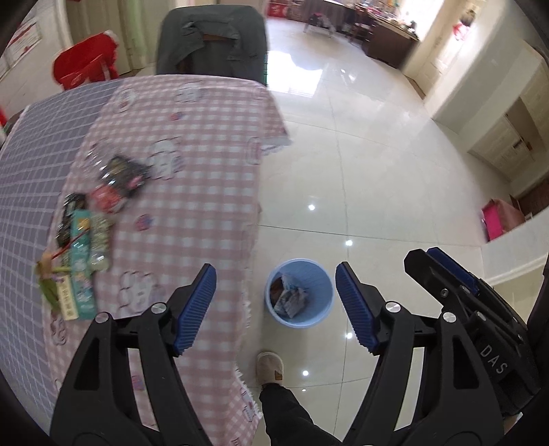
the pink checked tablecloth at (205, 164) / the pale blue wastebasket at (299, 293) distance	27.8 inches
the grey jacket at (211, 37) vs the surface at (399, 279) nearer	The grey jacket at (211, 37)
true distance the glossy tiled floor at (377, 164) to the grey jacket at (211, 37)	50.9 inches
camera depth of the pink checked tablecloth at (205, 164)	11.2 inches
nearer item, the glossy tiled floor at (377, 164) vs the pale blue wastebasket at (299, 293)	The pale blue wastebasket
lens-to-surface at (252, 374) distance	28.4 inches
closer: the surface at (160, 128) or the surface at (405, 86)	The surface at (160, 128)
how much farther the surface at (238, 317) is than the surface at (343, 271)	4.2 inches
